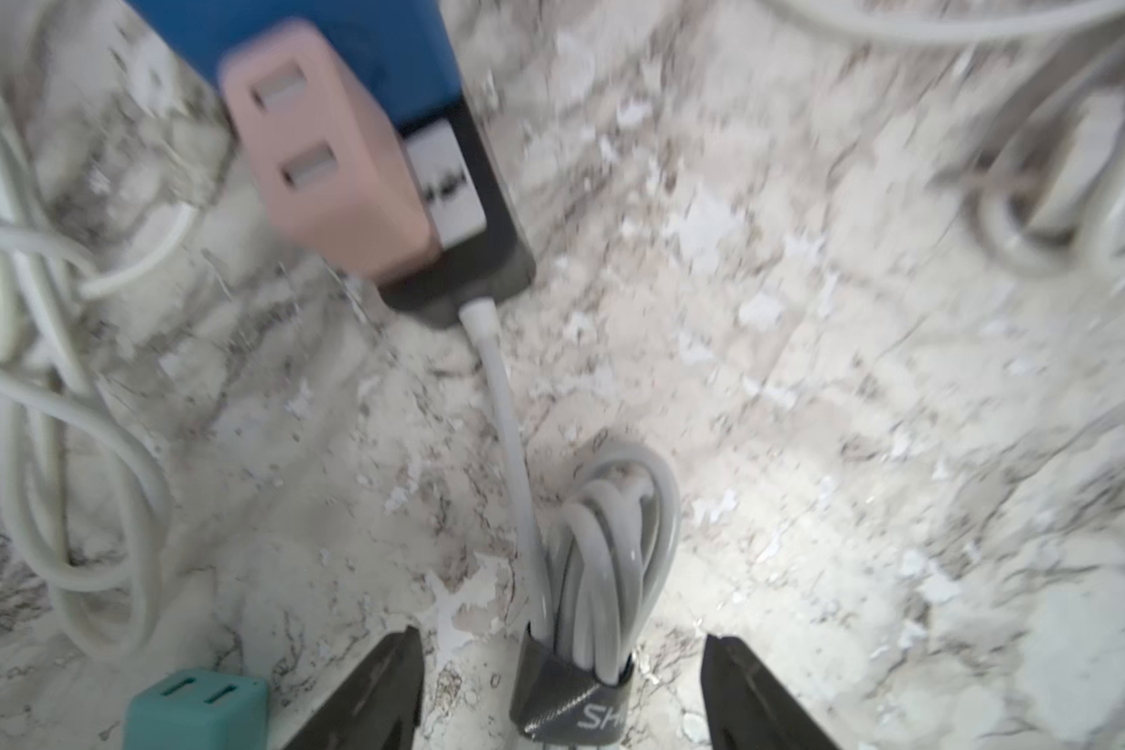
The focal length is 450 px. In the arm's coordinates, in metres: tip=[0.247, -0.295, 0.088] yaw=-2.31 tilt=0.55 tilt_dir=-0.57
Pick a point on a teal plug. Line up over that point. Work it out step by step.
Teal plug: at (195, 721)
Going straight down, the gripper lands at: (570, 595)
Offset right in the picture ≈ -0.134 m
Offset up in the picture ≈ -0.050 m
Picture right, in the arm's axes = (cos(yaw), sin(yaw)) = (cos(-2.31), sin(-2.31)) = (-0.674, -0.739)
Picture up, in the arm's axes = (-sin(yaw), cos(yaw)) = (0.739, -0.674)
Move = offset right × picture right + offset up × picture up = -0.134 × (-0.674, -0.739) + (-0.050) × (0.739, -0.674) = (0.053, 0.133) m
Goal = tip + move = (0.247, -0.295) + (0.053, 0.133) = (0.300, -0.162) m
Length of the move = √(0.053² + 0.133²) = 0.143 m
Lined up already (within 0.02 m)? 0.143 ≥ 0.02, so no
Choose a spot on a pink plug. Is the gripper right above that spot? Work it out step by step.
Pink plug: at (320, 138)
Going straight down, the gripper lands at: (570, 595)
Offset right in the picture ≈ -0.051 m
Offset up in the picture ≈ 0.105 m
Picture right, in the arm's axes = (cos(yaw), sin(yaw)) = (cos(-2.31), sin(-2.31)) = (-0.674, -0.739)
Picture up, in the arm's axes = (-sin(yaw), cos(yaw)) = (0.739, -0.674)
Move = offset right × picture right + offset up × picture up = -0.051 × (-0.674, -0.739) + 0.105 × (0.739, -0.674) = (0.112, -0.033) m
Goal = tip + move = (0.247, -0.295) + (0.112, -0.033) = (0.359, -0.328) m
Length of the move = √(0.112² + (-0.033)²) = 0.117 m
Lined up (within 0.02 m)? 0.117 ≥ 0.02, so no
